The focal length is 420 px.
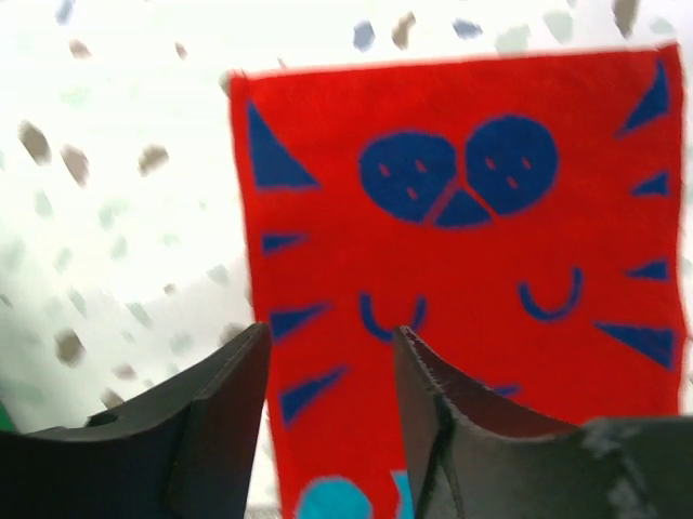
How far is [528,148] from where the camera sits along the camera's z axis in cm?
23.6

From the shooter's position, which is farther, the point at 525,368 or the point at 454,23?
the point at 525,368

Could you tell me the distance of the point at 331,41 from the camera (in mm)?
225

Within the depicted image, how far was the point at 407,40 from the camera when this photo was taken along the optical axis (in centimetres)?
22.8

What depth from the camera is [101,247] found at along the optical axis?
0.752 ft

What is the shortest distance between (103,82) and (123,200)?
0.062 metres

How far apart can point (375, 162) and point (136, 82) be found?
133mm

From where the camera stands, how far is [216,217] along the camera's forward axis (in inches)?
9.12

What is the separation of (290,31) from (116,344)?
7.76 inches

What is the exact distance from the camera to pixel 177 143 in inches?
8.89

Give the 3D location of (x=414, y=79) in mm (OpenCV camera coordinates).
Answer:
(33, -100, 230)

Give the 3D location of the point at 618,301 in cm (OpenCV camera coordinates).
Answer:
(15.9, 2.3, 25.0)

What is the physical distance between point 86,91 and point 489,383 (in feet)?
0.909

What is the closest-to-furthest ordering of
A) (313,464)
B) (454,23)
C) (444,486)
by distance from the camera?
1. (444,486)
2. (454,23)
3. (313,464)

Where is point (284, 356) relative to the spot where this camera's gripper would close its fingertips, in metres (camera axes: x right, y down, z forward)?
(-0.032, 0.029, 0.094)

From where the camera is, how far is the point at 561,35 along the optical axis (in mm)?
233

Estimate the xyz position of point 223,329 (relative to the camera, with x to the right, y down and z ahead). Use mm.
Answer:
(-74, 38, 239)

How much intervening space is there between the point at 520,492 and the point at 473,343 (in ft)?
0.679

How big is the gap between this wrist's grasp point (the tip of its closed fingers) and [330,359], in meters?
0.101

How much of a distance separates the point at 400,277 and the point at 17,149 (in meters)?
0.216

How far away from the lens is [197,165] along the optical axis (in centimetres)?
22.8

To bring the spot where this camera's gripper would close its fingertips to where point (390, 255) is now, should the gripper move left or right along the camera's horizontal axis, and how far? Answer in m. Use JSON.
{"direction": "right", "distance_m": 0.029}

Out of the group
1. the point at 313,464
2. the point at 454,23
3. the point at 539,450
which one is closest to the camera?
the point at 539,450

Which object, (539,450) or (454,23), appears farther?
(454,23)

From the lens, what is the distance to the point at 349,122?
0.230 metres

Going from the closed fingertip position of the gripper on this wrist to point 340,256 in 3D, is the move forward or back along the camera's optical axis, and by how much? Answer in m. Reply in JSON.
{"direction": "forward", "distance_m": 0.089}

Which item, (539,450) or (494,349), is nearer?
(539,450)
